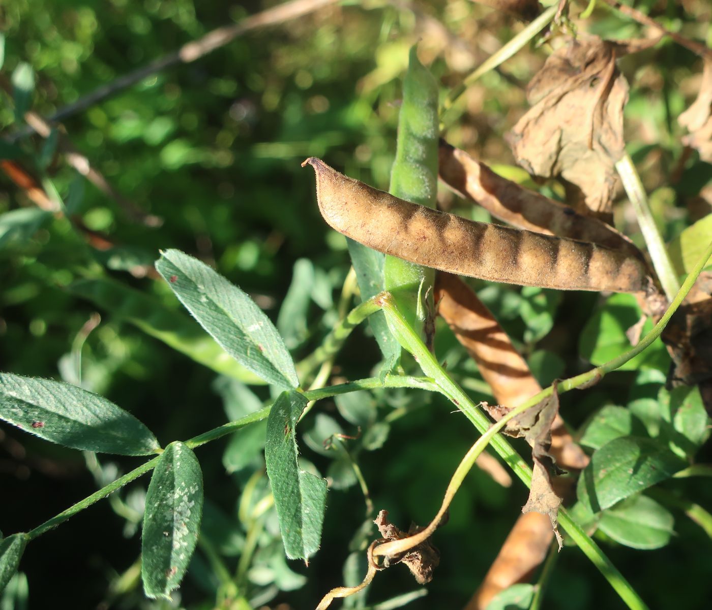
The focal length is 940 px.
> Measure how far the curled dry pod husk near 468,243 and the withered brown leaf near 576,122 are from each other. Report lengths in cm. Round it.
The distance of the curled dry pod husk near 468,243 from the withered brown leaf near 576,122 is about 3 centimetres.
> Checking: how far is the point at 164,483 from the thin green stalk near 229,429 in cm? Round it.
From the point at 164,483 to the thin green stalk near 229,429 it is 1 centimetre.
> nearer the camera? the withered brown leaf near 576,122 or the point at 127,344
Measured from the camera, the closer of the withered brown leaf near 576,122 and the point at 127,344 is the withered brown leaf near 576,122.
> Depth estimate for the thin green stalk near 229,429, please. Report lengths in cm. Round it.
Measured from the camera, the thin green stalk near 229,429 is 12 centimetres away.
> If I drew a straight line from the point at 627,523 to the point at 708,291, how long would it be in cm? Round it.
As the crow flies, the point at 627,523 to the point at 708,291 is 3 centimetres.
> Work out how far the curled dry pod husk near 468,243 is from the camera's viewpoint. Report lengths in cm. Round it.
In camera coordinates, the curled dry pod husk near 468,243 has a depth of 12 centimetres.
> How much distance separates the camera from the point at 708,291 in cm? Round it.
From the look of it, the point at 708,291 is 13 centimetres from the camera.
